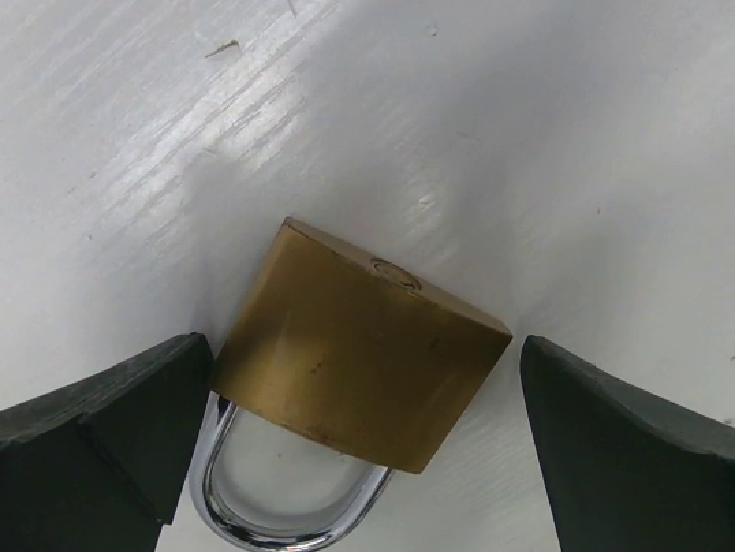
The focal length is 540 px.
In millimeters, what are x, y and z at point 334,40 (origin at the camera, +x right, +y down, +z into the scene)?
(-8, -57, 129)

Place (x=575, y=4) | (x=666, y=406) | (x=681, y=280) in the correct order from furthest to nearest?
(x=681, y=280) → (x=575, y=4) → (x=666, y=406)

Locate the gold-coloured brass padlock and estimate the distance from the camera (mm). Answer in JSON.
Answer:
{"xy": [361, 362], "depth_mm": 135}

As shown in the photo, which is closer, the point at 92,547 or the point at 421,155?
the point at 92,547

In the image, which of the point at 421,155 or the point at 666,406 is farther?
the point at 421,155

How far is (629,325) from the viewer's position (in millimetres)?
154

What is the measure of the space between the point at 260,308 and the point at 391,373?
0.121 feet

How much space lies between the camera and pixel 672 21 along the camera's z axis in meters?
0.129

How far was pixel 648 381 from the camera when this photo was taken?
0.525 ft

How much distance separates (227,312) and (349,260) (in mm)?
43

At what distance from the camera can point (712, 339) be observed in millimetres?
156

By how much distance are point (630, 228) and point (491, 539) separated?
11.1 cm

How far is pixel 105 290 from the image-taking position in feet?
0.484

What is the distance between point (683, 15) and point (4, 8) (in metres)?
0.161

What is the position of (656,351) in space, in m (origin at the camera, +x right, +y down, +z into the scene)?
(0.087, 0.023, 0.157)

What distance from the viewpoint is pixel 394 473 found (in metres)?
0.167

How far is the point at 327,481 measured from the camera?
167 mm

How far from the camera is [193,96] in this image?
13.2 cm
